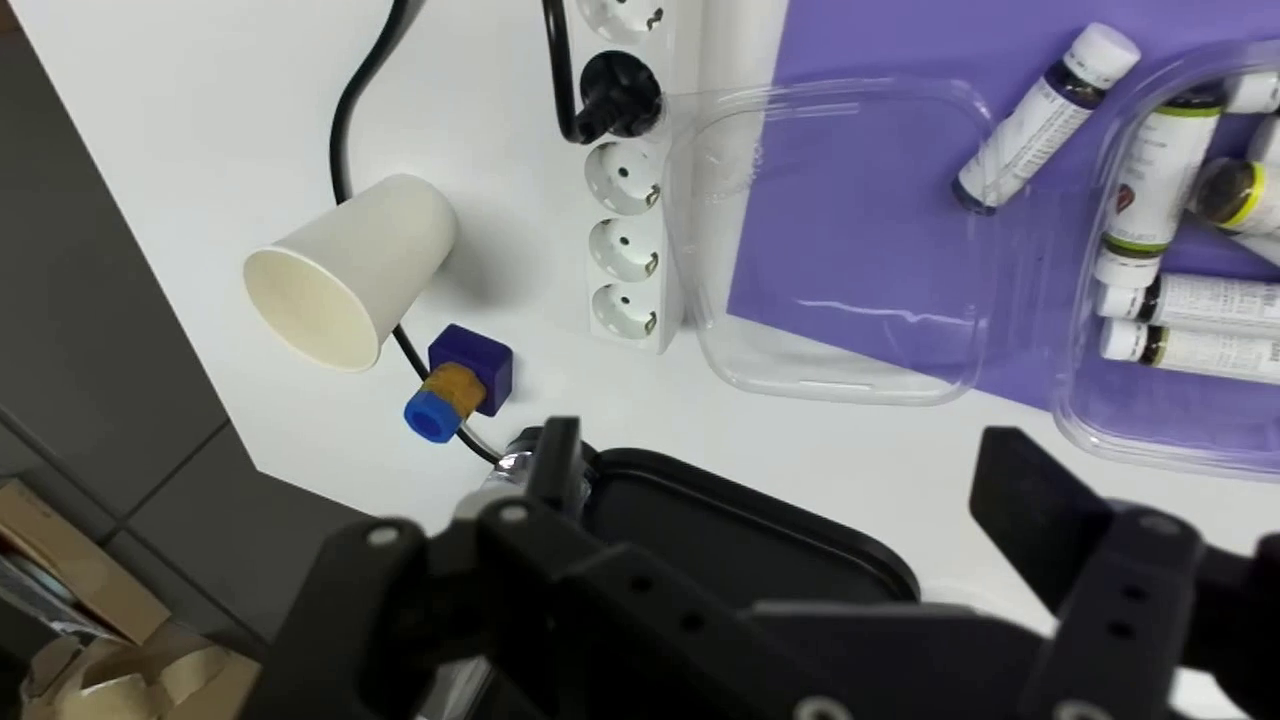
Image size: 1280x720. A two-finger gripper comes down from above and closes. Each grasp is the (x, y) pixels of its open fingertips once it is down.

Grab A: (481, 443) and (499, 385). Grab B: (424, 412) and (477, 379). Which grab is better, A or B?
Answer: B

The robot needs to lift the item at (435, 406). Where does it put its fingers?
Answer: [[398, 376], [499, 419]]

